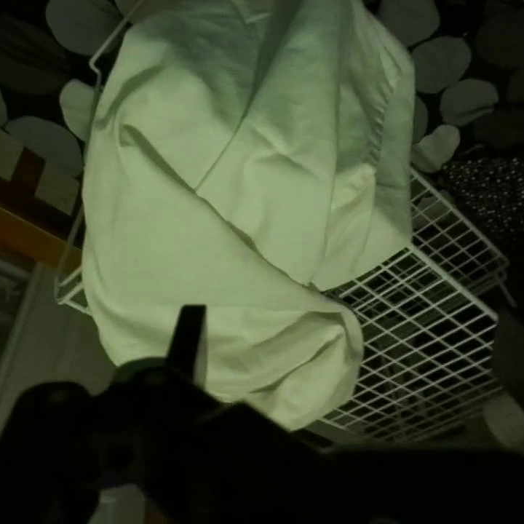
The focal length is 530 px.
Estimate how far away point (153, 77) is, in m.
0.330
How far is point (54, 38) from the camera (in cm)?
66.3
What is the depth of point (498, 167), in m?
0.738
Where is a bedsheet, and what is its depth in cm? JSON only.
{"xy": [230, 196], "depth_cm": 36.1}
